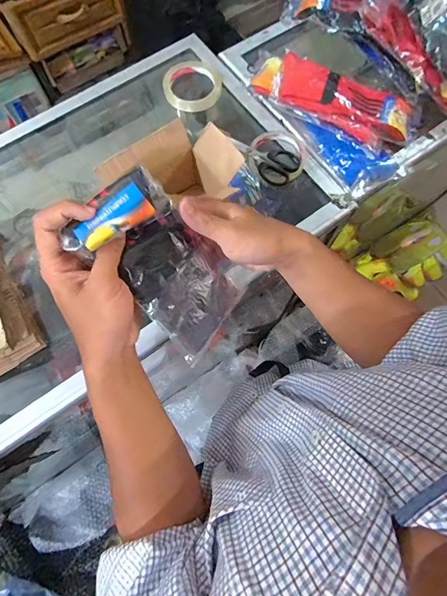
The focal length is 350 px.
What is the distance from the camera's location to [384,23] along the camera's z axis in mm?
560

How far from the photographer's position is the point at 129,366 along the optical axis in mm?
342

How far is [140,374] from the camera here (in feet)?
1.188

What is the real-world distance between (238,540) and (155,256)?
0.241 meters

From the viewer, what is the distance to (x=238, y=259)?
350 mm

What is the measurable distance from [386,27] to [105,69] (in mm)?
1489

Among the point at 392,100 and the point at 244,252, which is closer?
the point at 244,252

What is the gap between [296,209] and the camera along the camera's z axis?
60.4 cm

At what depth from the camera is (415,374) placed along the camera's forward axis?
294 millimetres

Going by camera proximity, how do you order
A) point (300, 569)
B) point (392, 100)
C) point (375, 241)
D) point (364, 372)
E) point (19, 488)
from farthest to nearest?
point (375, 241) > point (19, 488) > point (392, 100) > point (364, 372) > point (300, 569)

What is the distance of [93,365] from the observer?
1.029 ft

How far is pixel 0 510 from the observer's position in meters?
0.886

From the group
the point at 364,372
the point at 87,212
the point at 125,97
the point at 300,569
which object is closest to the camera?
the point at 300,569

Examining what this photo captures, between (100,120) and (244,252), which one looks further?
(100,120)

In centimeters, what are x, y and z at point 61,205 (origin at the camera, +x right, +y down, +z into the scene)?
(-13.0, -7.4, 28.3)

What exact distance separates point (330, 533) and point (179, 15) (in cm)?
194.5

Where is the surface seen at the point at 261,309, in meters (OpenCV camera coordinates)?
(0.127, 0.038, 1.194)

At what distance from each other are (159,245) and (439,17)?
60.0 cm

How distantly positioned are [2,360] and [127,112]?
1.687 m

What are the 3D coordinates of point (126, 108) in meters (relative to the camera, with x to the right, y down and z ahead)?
(-0.488, -0.953, 1.781)

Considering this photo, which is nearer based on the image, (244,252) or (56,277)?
(56,277)

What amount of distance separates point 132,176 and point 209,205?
0.088 meters

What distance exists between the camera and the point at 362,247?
1313 mm
